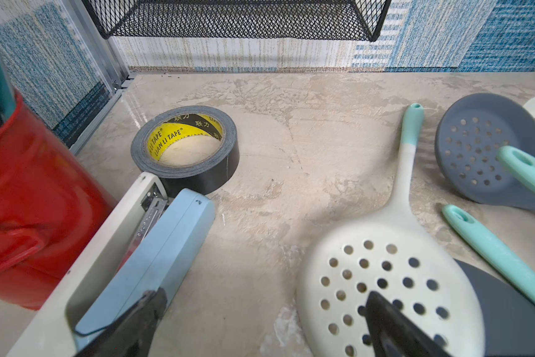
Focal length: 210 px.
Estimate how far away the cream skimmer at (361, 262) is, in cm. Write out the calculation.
Actual size ≈ 8.9 cm
Opposite edges: (297, 282), (435, 241)
Size in pixels = sqrt((435 - 297)^2 + (282 - 241)^2) = 144 px
Depth = focal length * actual size / size in pixels = 210 * 8.9 / 144 = 13.0 cm
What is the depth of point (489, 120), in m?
0.20
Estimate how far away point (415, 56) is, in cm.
36.2
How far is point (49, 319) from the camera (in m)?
0.11
